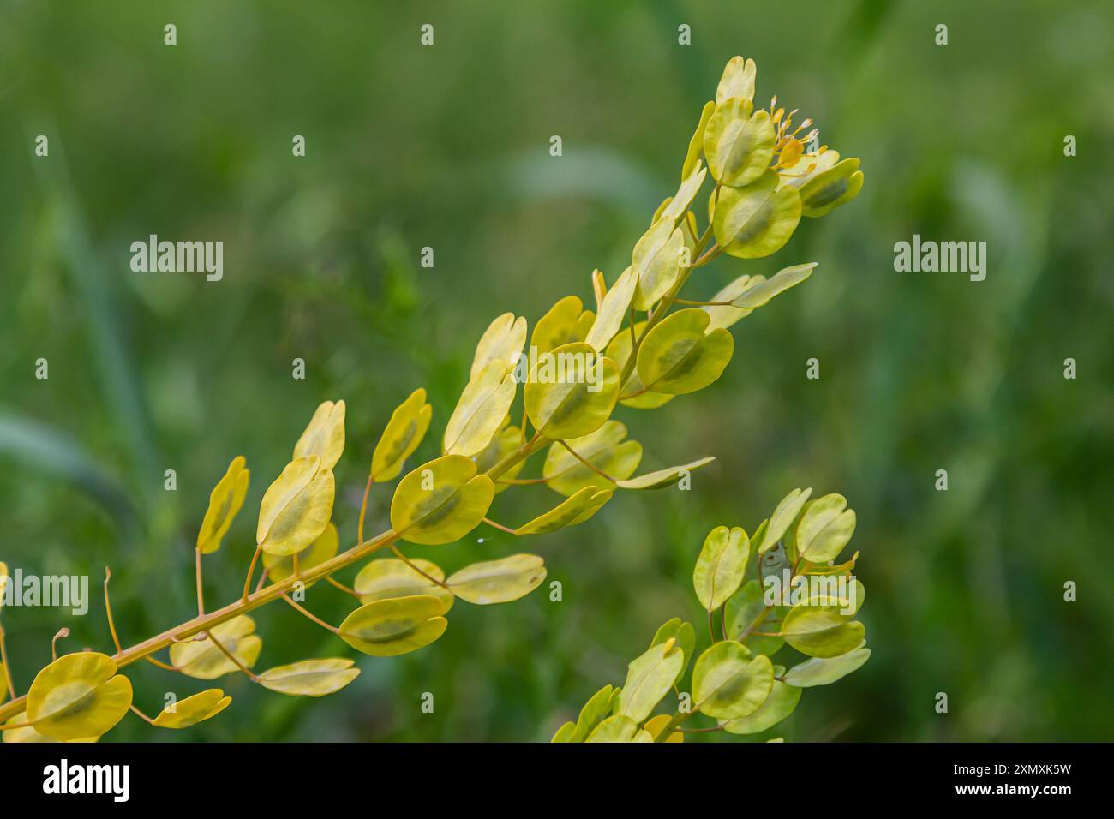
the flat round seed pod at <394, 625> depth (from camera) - 19.9 centimeters
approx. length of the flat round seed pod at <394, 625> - 1.2 centimeters
